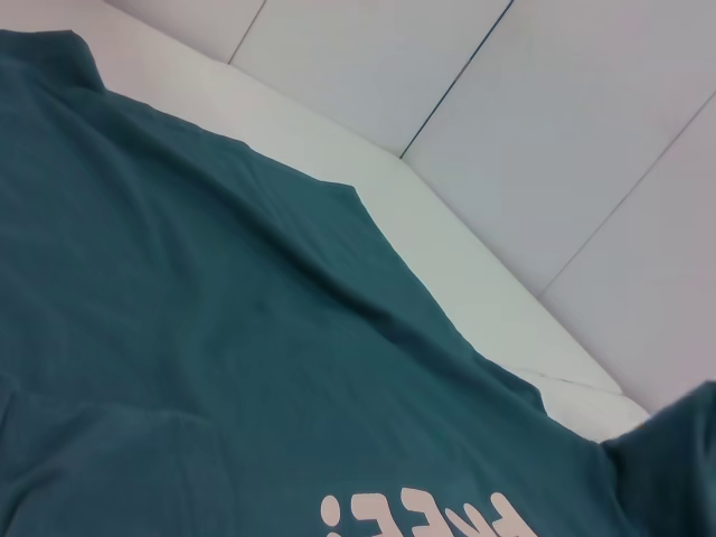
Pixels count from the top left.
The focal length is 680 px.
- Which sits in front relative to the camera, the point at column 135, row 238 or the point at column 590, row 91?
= point at column 135, row 238
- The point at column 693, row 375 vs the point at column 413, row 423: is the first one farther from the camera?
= yes
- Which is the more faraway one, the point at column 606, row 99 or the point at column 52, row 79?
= point at column 606, row 99
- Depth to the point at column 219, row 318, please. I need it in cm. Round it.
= 40
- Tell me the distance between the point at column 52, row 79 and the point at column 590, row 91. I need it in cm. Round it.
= 77
